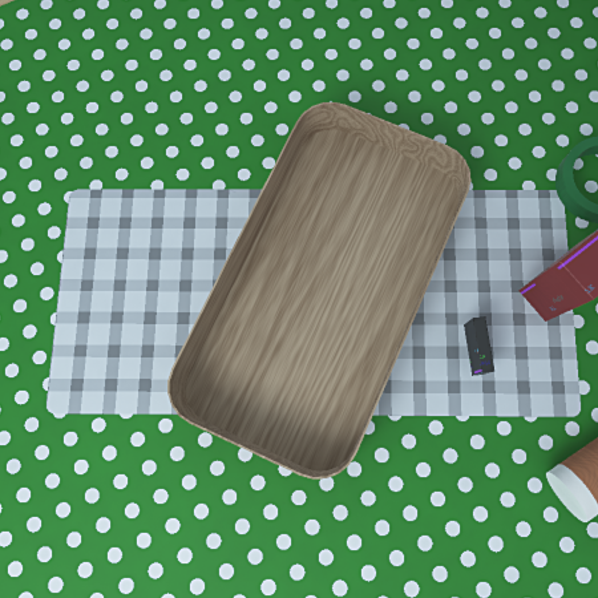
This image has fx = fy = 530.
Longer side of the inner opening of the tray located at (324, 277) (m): 0.38
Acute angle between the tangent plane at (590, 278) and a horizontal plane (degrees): 0
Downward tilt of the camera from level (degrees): 77
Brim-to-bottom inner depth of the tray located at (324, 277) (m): 0.05
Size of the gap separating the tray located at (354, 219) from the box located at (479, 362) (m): 0.06
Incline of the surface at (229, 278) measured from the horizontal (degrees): 89
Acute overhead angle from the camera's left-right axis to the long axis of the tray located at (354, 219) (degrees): 65
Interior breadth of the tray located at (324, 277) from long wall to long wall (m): 0.20
